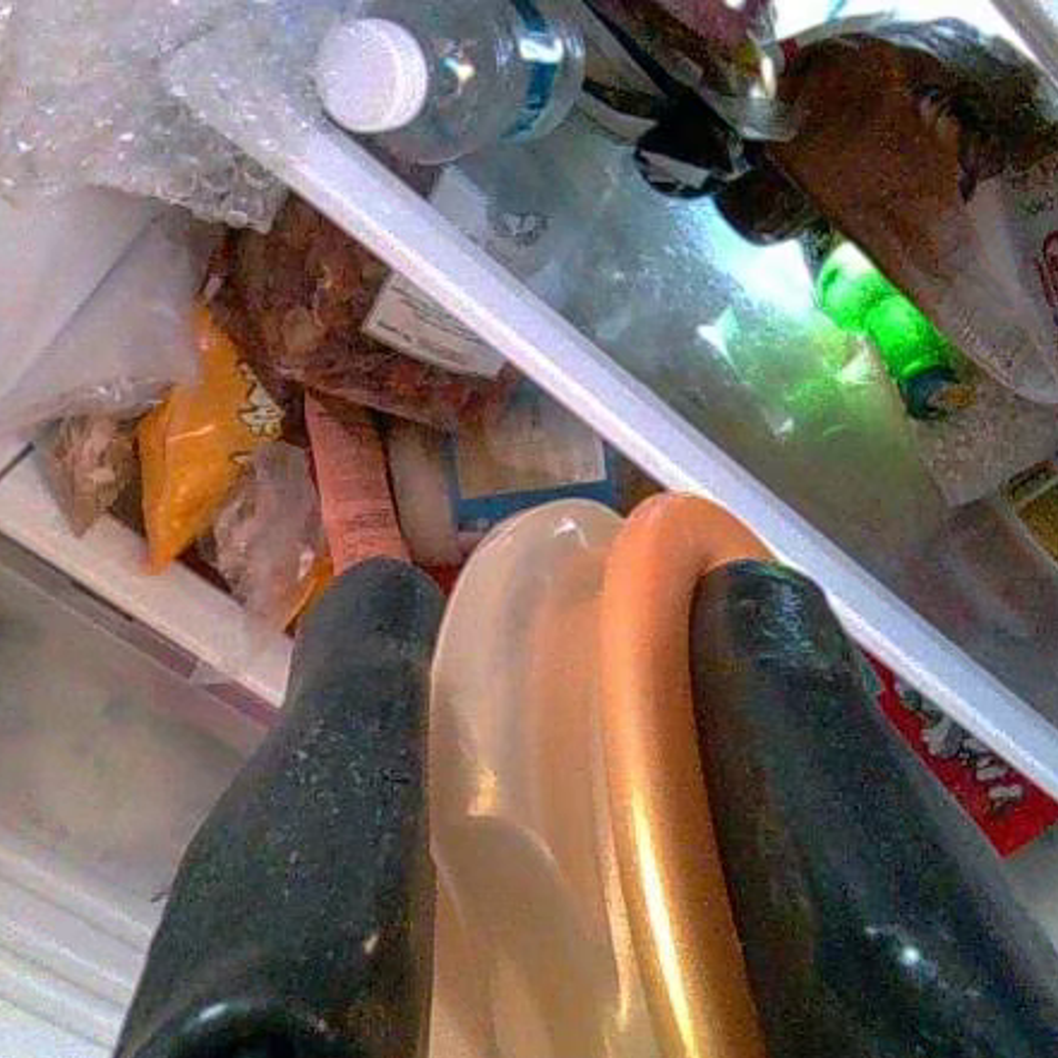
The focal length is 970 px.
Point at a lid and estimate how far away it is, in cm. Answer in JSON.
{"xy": [373, 73], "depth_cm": 27.5}
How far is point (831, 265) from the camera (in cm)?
57.7
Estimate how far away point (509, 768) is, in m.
0.07
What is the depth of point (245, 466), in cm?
42.7
